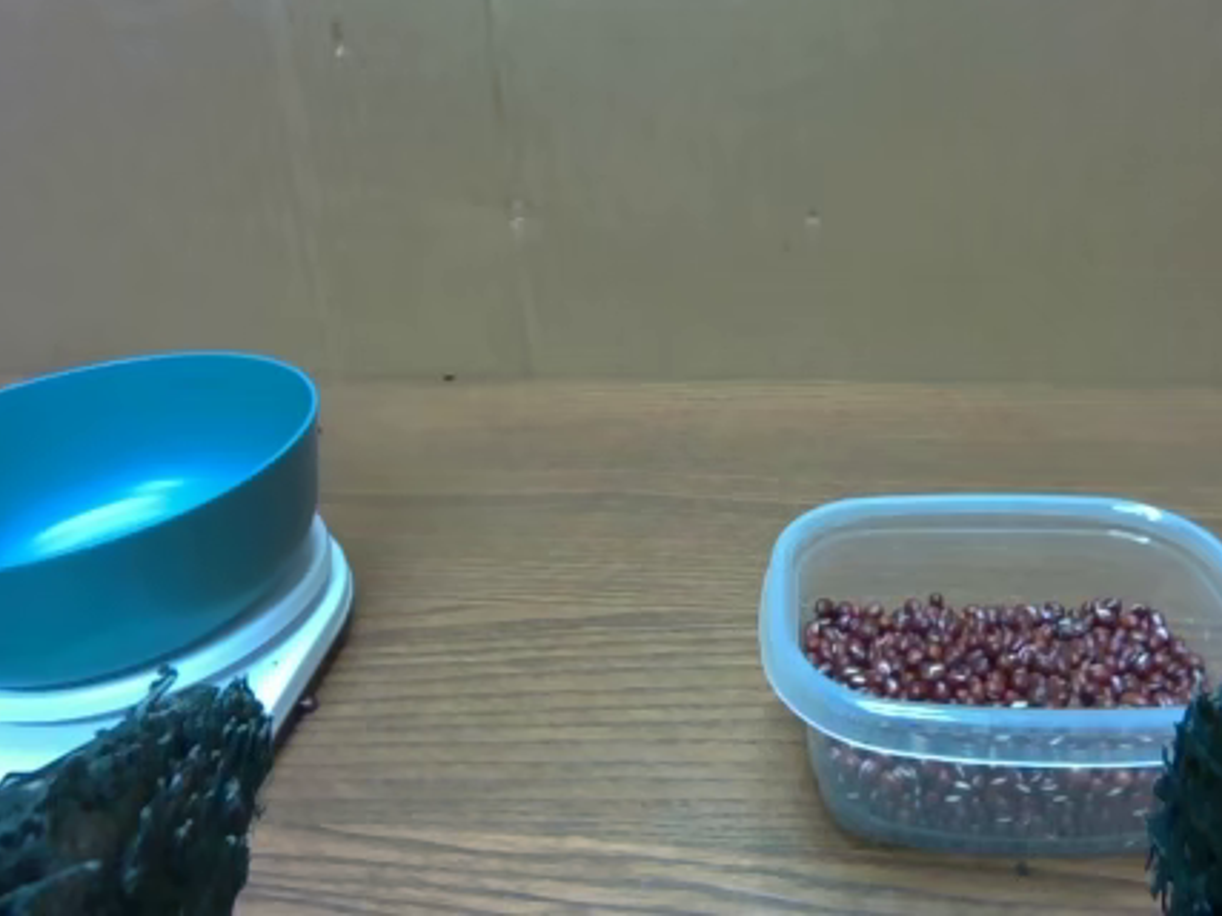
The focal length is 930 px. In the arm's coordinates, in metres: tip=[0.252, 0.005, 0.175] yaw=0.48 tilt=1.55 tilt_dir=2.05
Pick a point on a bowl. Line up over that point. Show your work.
Bowl: pixel (945, 777)
Going straight down, the gripper lands: below the picture
Gap right in the picture ≈ 0.060 m
Gap up in the picture ≈ 0.122 m
Picture right, in the arm's axes = (cos(yaw), sin(yaw)) = (cos(0.48), sin(0.48)) = (0.887, 0.462)
Picture up, in the arm's axes = (-sin(yaw), cos(yaw)) = (-0.462, 0.887)
Move = gap right × picture right + gap up × picture up = 0.060 × (0.887, 0.462) + 0.122 × (-0.462, 0.887) = (-0.003, 0.136) m
Goal = tip + move = (0.252, 0.005) + (-0.003, 0.136) = (0.249, 0.141) m
Length of the move = √((-0.003)² + 0.136²) = 0.136 m
Lined up already (within 0.02 m)? 0.136 ≥ 0.02, so no
